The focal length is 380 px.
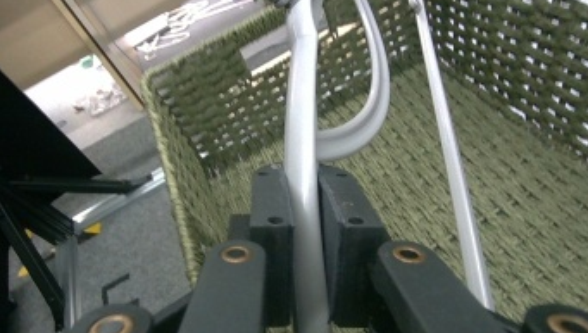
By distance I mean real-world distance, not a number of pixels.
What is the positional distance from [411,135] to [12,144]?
116.5 cm

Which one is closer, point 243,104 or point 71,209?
point 243,104

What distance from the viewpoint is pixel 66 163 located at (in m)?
1.162

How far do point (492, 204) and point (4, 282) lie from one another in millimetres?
1303

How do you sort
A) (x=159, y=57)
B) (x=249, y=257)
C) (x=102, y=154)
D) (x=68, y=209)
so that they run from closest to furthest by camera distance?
(x=249, y=257) < (x=68, y=209) < (x=102, y=154) < (x=159, y=57)

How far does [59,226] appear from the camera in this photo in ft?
3.979

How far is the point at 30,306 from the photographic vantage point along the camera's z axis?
1095 mm

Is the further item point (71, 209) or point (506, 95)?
point (71, 209)

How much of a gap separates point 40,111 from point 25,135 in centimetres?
9.2

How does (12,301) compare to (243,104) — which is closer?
(243,104)

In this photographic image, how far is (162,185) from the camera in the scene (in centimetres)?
128.6

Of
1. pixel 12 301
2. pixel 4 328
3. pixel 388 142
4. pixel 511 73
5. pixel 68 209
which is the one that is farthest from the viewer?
pixel 68 209

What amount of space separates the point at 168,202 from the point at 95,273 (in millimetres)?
312

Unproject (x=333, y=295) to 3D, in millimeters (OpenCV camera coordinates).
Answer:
(8, 28, 82)

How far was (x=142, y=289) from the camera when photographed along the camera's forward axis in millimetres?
1055

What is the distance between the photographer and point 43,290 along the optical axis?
105.1 cm

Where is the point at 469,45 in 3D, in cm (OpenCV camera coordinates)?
(14.1, -9.7, 31.1)

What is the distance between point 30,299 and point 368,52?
1.284 meters

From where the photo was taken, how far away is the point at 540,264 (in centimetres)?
23.5

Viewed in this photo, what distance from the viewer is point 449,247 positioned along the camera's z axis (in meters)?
0.256

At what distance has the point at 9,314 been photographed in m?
1.076

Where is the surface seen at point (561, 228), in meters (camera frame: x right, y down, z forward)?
(0.167, 0.039, 0.244)

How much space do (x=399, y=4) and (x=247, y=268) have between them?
0.333m
